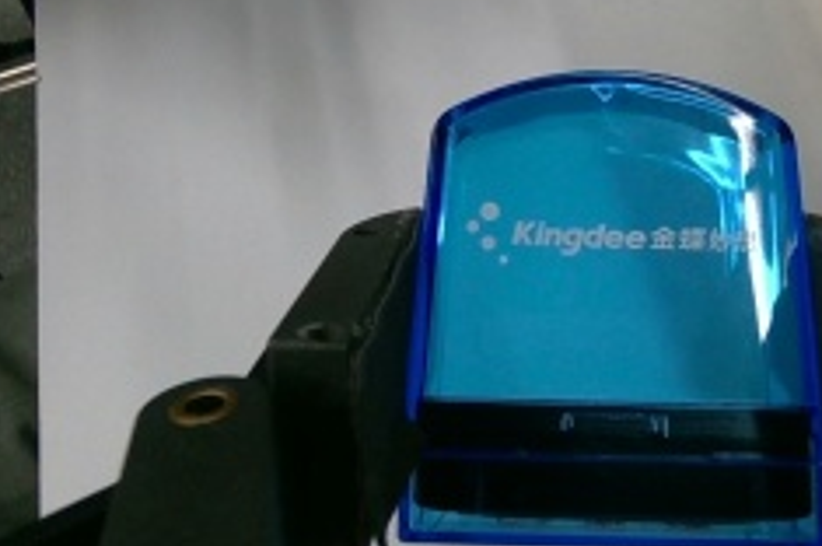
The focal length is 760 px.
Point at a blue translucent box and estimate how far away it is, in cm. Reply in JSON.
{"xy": [617, 390], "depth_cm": 8.0}
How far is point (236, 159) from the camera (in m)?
0.290
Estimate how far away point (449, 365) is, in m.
0.083
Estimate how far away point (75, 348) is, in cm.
26.5
